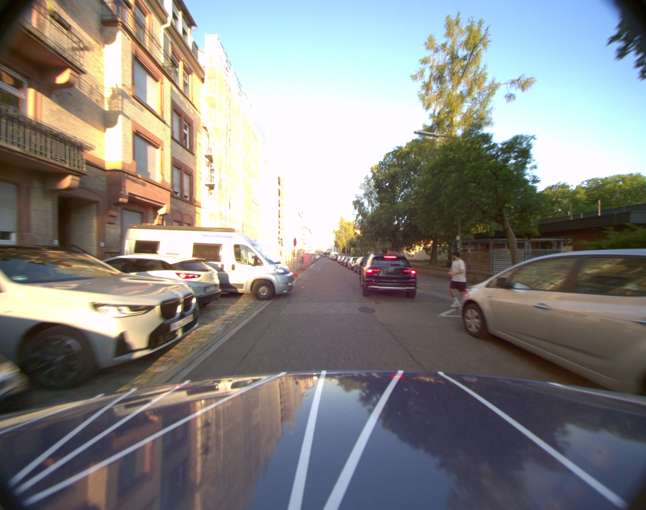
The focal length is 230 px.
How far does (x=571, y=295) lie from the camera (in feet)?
8.47

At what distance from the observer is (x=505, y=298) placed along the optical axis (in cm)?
348

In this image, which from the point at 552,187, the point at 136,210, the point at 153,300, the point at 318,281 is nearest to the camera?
the point at 153,300

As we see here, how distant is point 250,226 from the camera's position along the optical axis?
72.5 feet

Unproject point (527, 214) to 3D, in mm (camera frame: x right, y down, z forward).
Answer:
(10232, -2179, 11399)

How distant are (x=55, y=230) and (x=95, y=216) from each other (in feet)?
5.08

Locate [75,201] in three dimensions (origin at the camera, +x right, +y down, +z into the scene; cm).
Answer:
(-981, -219, 893)

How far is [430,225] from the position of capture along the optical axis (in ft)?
46.9

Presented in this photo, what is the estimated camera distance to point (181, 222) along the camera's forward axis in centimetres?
1421

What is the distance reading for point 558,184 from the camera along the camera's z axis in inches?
2978

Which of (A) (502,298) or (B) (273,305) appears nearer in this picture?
(A) (502,298)

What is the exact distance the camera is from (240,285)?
25.5 feet

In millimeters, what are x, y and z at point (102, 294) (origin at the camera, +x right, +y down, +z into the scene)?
(-3217, 539, 3285)

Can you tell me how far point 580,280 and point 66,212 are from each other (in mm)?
14654

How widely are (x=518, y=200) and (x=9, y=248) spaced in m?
19.3

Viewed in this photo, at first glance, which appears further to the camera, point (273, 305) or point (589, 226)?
point (589, 226)

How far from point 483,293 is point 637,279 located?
6.35 feet

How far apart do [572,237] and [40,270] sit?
86.5 feet

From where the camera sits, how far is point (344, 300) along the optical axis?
8113 millimetres

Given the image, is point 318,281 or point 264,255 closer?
point 264,255

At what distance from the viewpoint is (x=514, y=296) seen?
344cm

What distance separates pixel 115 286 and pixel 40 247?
6.25 metres

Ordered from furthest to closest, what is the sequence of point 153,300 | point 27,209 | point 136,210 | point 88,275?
point 136,210 > point 27,209 > point 88,275 > point 153,300
